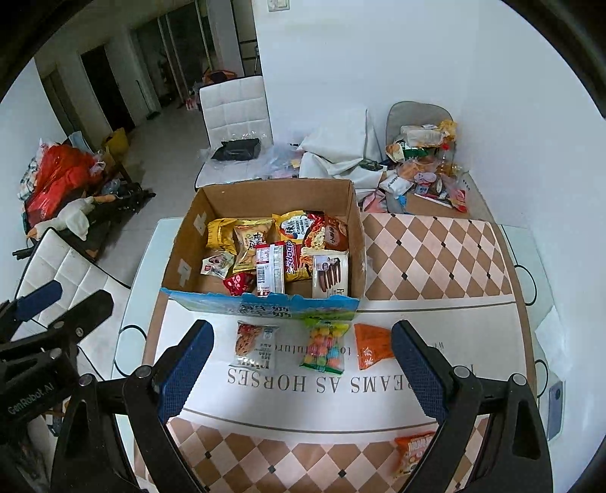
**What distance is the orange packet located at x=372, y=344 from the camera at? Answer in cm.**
36.3 cm

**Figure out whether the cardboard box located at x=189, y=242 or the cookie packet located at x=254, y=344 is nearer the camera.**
the cookie packet

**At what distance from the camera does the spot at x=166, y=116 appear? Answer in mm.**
2916 mm

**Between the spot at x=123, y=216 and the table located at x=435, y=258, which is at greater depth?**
the spot at x=123, y=216

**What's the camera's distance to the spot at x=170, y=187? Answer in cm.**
179.8 cm

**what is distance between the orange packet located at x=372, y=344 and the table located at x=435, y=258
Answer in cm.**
25.3 cm

